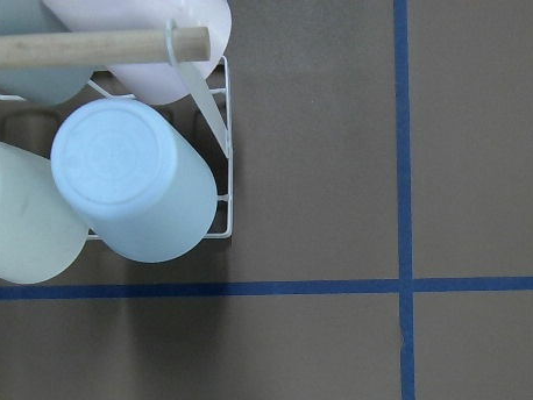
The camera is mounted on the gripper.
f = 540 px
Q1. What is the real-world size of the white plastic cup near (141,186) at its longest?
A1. Roughly 94 mm.

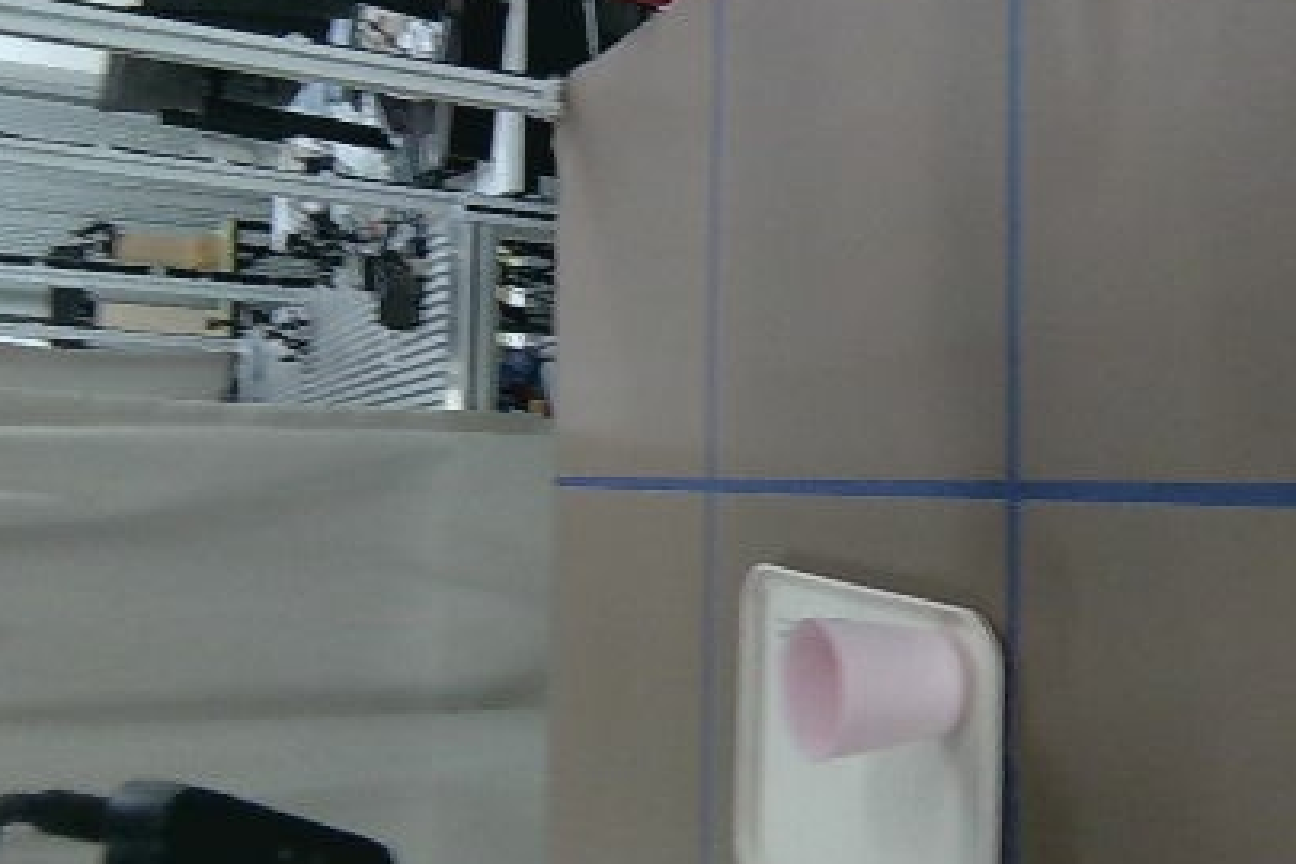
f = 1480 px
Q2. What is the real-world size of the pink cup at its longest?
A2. Roughly 103 mm.

